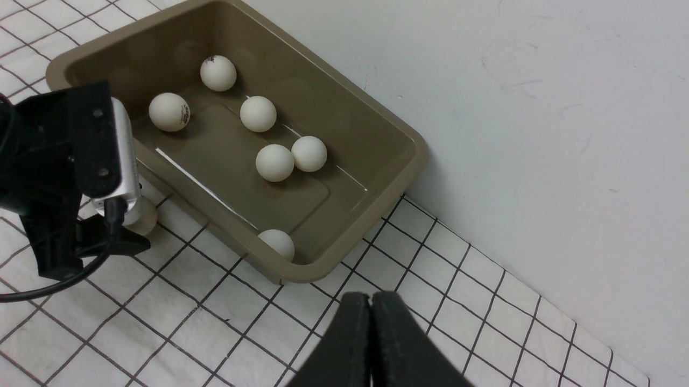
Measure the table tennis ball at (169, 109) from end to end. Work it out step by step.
Physical span ≈ 4.0 cm
Endpoints: (169, 92), (169, 131)
Span in the image = 131 − 92 = 39 px
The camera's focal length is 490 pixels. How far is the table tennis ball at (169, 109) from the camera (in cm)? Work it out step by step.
Distance from the camera = focal length × physical span / span in the image = 490 × 4.0 / 39 = 50.3 cm
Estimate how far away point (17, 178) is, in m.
0.303
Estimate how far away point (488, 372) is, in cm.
48.4
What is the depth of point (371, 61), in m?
0.498
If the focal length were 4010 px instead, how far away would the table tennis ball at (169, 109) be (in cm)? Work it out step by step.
Distance from the camera = focal length × physical span / span in the image = 4010 × 4.0 / 39 = 411.3 cm
